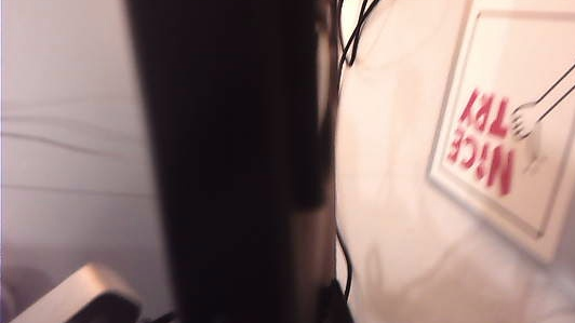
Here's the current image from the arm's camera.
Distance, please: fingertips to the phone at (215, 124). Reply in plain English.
I estimate 2.0 inches.
